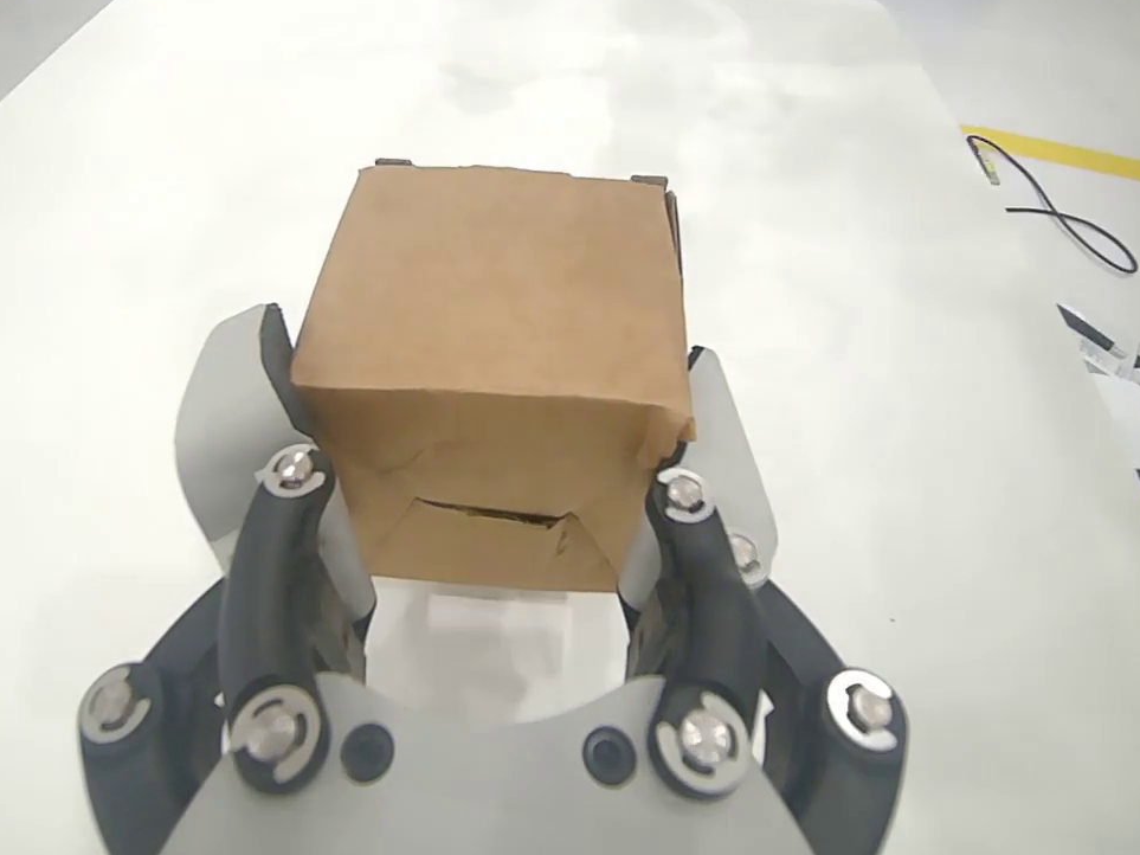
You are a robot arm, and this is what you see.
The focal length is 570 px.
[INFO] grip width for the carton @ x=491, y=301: 7.2 centimetres
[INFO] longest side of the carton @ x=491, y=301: 10.4 centimetres
